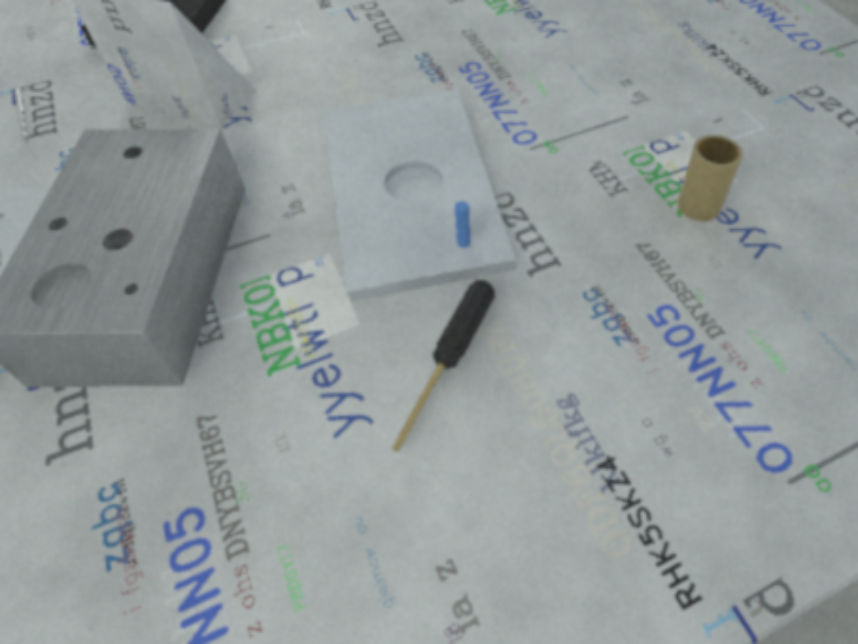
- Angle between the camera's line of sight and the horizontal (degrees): 56
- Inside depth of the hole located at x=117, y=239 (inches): 0.5
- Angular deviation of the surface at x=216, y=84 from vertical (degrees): 0
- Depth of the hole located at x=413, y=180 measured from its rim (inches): 0.3
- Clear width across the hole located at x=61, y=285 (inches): 1.1
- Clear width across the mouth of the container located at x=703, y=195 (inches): 1.0
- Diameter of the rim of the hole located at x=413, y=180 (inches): 1.6
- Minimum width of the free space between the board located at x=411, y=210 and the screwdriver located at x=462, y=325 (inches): 0.4
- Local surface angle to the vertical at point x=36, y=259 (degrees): 90
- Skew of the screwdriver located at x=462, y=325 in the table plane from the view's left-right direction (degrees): 63
